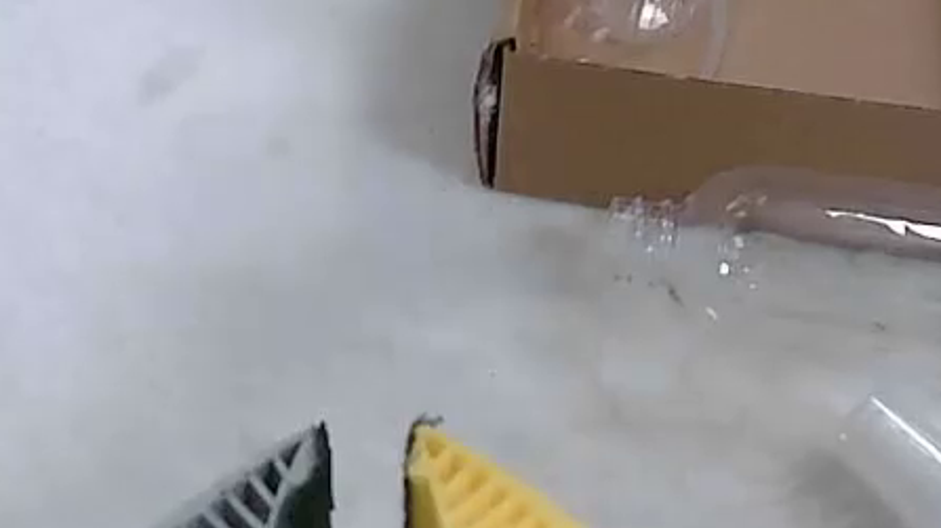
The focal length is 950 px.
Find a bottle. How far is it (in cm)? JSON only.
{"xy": [847, 259], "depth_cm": 25.3}
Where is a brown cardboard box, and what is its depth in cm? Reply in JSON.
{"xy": [897, 45], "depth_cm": 29.1}
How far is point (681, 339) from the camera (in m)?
0.246
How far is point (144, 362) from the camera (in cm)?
25.2
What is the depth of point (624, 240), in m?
0.262
